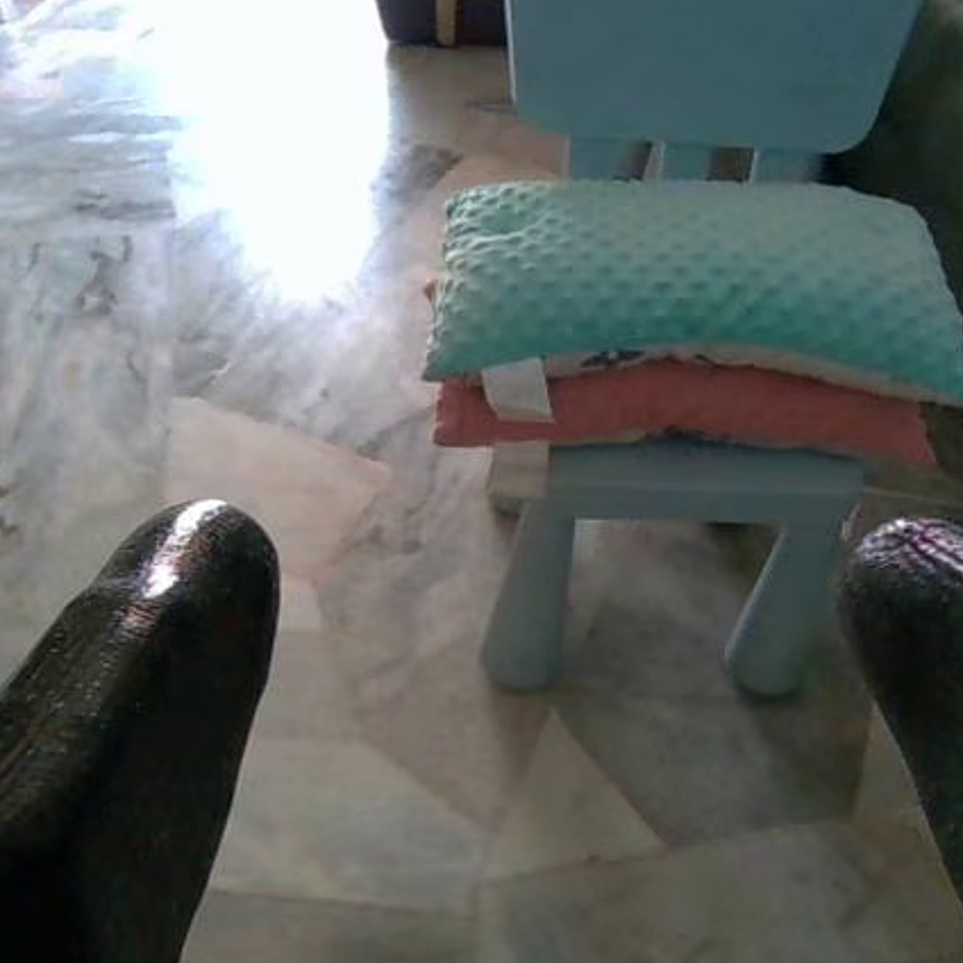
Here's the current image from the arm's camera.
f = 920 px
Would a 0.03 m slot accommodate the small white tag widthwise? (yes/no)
no
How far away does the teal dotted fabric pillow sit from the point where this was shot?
0.718 m
